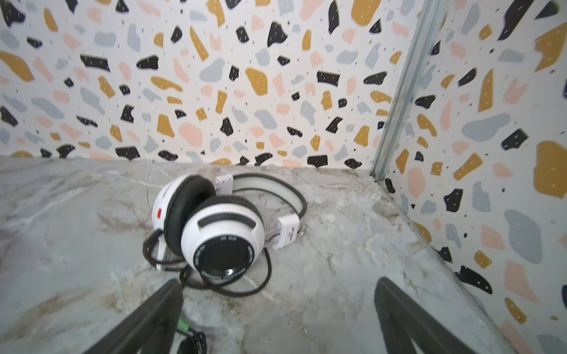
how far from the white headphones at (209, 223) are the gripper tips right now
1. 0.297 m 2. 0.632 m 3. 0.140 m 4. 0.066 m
3.

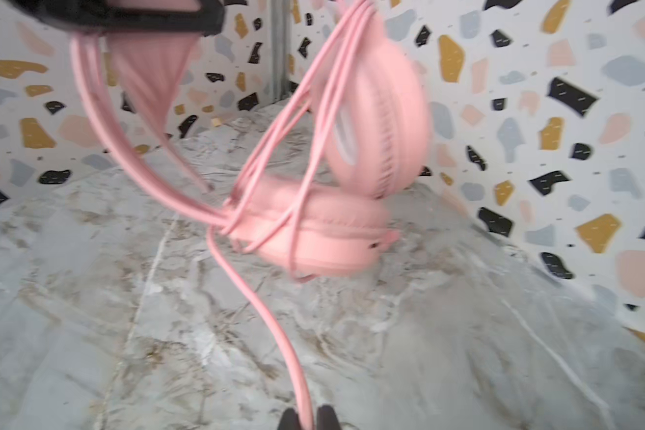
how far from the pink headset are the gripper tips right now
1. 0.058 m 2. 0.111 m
2.

